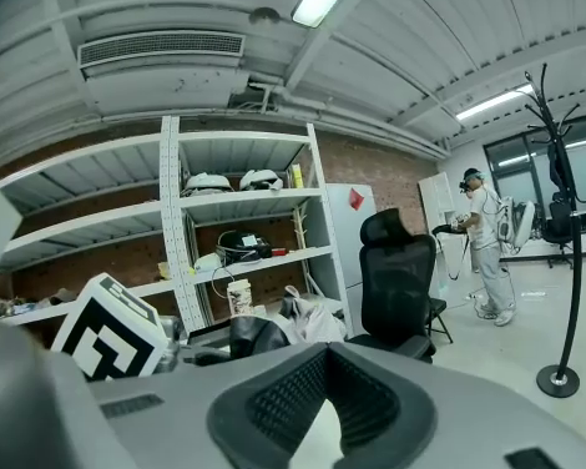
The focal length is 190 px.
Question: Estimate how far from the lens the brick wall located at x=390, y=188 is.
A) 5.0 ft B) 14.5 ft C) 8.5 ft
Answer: C) 8.5 ft

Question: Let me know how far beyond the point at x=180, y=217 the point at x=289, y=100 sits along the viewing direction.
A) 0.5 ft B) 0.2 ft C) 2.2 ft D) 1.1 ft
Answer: C) 2.2 ft

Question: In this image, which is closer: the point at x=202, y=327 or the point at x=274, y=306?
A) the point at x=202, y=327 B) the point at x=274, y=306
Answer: A) the point at x=202, y=327

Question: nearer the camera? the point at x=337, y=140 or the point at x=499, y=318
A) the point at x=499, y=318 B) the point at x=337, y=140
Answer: A) the point at x=499, y=318

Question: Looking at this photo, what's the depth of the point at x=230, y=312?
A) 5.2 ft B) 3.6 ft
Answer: A) 5.2 ft

